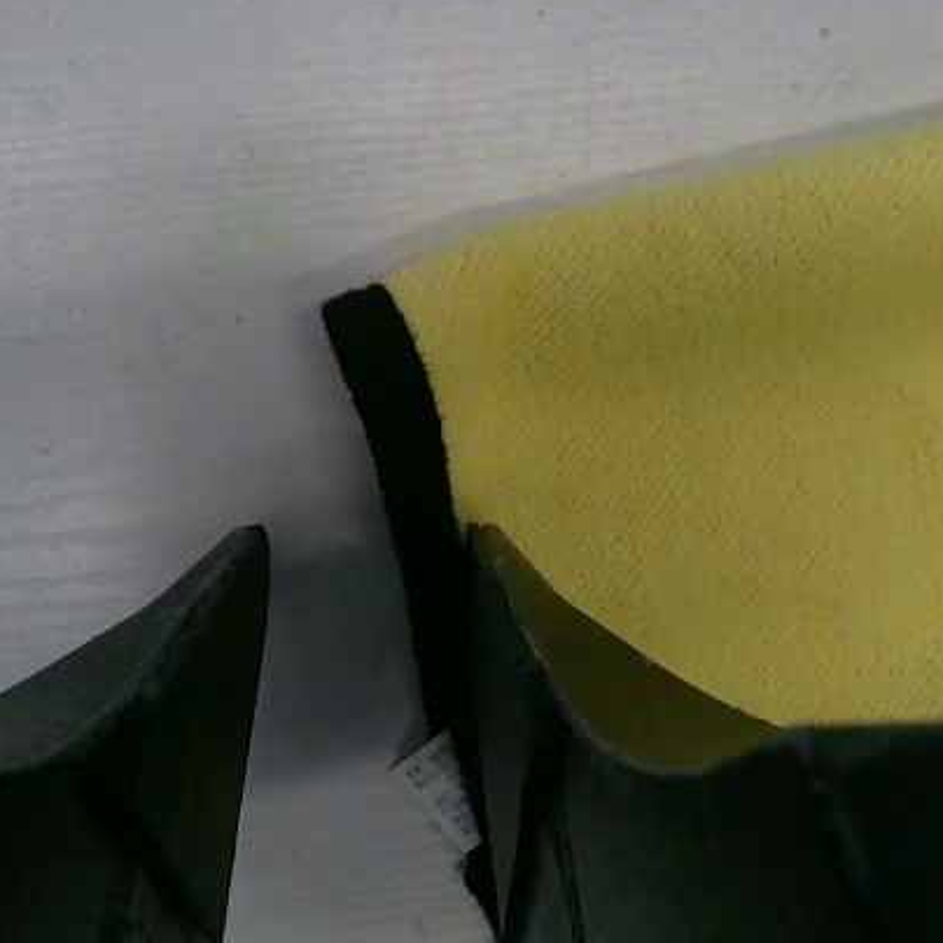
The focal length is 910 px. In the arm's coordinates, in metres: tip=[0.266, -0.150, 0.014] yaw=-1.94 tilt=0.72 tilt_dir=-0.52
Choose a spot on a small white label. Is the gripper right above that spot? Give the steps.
Small white label: at (446, 785)
Going straight down, the gripper lands at: (366, 531)
Error right in the image ≈ 0.014 m
Error up in the image ≈ -0.048 m
Image right, in the arm's axes = (cos(yaw), sin(yaw)) = (cos(-1.94), sin(-1.94)) = (-0.361, -0.933)
Image up, in the arm's axes = (-sin(yaw), cos(yaw)) = (0.933, -0.361)
Move = error right × image right + error up × image up = 0.014 × (-0.361, -0.933) + (-0.048) × (0.933, -0.361) = (-0.050, 0.004) m
Goal = tip + move = (0.266, -0.150) + (-0.050, 0.004) = (0.216, -0.146) m
Length of the move = √((-0.050)² + 0.004²) = 0.050 m
Lined up (within 0.02 m)? 0.050 ≥ 0.02, so no
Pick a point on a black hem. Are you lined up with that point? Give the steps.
Black hem: at (402, 430)
Going straight down, the gripper lands at: (366, 531)
Error right in the image ≈ 0.006 m
Error up in the image ≈ 0.017 m
Image right, in the arm's axes = (cos(yaw), sin(yaw)) = (cos(-1.94), sin(-1.94)) = (-0.361, -0.933)
Image up, in the arm's axes = (-sin(yaw), cos(yaw)) = (0.933, -0.361)
Move = error right × image right + error up × image up = 0.006 × (-0.361, -0.933) + 0.017 × (0.933, -0.361) = (0.014, -0.012) m
Goal = tip + move = (0.266, -0.150) + (0.014, -0.012) = (0.280, -0.162) m
Length of the move = √(0.014² + (-0.012)²) = 0.018 m
Lined up (within 0.02 m)? 0.018 < 0.02, so yes
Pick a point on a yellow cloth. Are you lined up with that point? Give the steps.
Yellow cloth: at (780, 451)
Going straight down, the gripper lands at: (366, 531)
Error right in the image ≈ 0.075 m
Error up in the image ≈ 0.011 m
Image right, in the arm's axes = (cos(yaw), sin(yaw)) = (cos(-1.94), sin(-1.94)) = (-0.361, -0.933)
Image up, in the arm's axes = (-sin(yaw), cos(yaw)) = (0.933, -0.361)
Move = error right × image right + error up × image up = 0.075 × (-0.361, -0.933) + 0.011 × (0.933, -0.361) = (-0.017, -0.074) m
Goal = tip + move = (0.266, -0.150) + (-0.017, -0.074) = (0.249, -0.224) m
Length of the move = √((-0.017)² + (-0.074)²) = 0.076 m
Lined up (within 0.02 m)? 0.076 ≥ 0.02, so no
